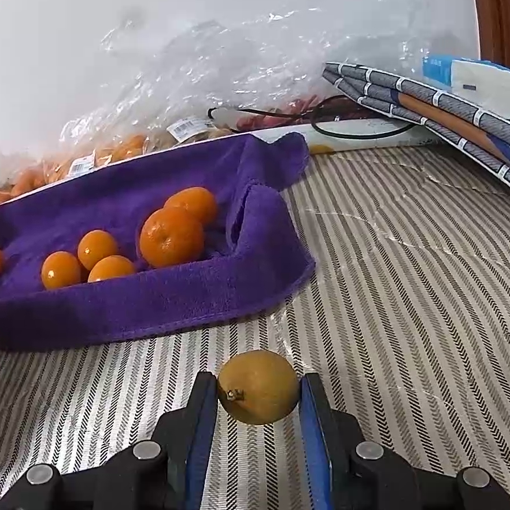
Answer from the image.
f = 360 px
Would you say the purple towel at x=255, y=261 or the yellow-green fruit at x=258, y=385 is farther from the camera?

That would be the purple towel.

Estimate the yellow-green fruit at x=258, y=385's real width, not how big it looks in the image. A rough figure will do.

I'd estimate 3cm.

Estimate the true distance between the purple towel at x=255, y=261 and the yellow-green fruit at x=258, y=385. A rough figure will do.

It comes to 8cm.

